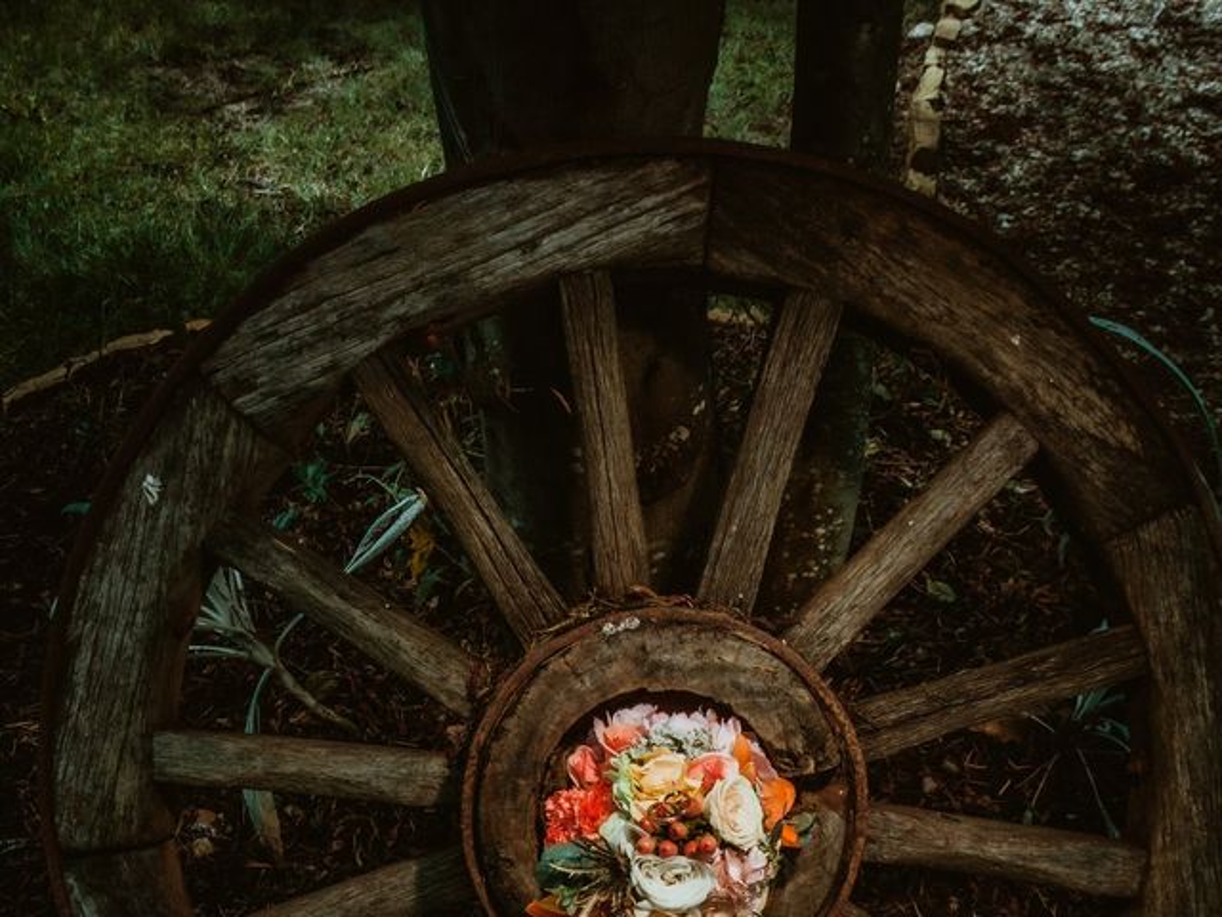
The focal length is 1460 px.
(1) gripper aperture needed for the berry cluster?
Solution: 57 mm
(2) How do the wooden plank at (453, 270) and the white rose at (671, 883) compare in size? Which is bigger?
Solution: the wooden plank
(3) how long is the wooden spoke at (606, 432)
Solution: 264 mm
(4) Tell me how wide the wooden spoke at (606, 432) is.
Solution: 38 mm
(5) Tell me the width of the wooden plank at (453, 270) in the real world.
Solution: 97 mm
